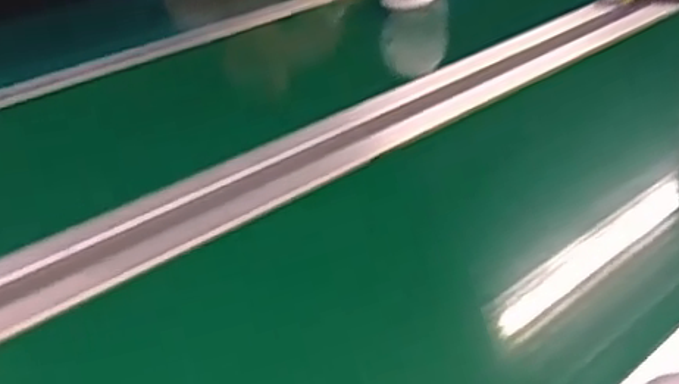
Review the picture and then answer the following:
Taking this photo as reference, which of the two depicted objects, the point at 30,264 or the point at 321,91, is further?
the point at 321,91

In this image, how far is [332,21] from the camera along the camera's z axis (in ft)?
6.661

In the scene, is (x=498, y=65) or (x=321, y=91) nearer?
(x=498, y=65)

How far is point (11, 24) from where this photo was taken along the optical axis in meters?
2.507

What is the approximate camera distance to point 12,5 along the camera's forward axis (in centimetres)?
249.0

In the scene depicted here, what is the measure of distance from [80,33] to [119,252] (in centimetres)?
190.4

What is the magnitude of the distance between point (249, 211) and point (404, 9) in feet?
2.333

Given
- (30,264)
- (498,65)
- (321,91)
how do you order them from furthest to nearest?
(321,91)
(498,65)
(30,264)

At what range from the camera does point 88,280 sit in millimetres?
850

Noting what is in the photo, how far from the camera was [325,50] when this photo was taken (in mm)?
2067

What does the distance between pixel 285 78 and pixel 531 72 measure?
0.893 m

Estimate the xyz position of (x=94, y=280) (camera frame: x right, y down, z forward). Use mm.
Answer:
(-238, 86, 854)

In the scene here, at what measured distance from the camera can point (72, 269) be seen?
0.839 metres

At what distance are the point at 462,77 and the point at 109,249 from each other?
25.21 inches

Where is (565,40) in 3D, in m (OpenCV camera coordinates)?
(0.363, -0.244, 1.364)

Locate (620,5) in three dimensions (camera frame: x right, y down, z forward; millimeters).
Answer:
(468, -311, 1405)

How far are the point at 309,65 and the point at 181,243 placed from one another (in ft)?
4.072

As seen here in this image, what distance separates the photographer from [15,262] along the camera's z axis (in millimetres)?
829

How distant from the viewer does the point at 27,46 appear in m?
2.550

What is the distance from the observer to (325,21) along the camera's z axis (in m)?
2.025

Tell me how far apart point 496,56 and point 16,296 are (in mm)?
810

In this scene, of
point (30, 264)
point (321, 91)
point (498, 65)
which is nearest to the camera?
point (30, 264)
